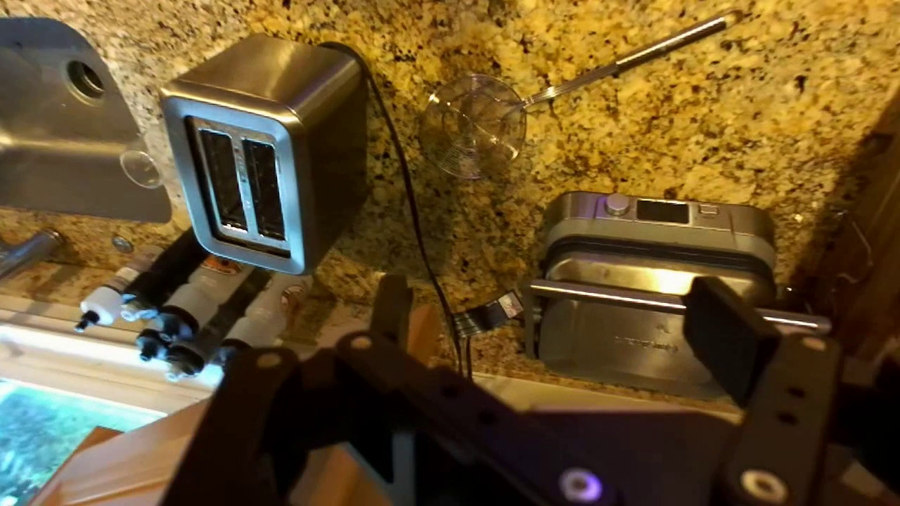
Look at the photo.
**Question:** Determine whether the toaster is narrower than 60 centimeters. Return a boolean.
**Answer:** true

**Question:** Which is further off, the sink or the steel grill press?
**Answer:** the sink

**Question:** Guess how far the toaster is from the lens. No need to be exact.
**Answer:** 63 centimeters

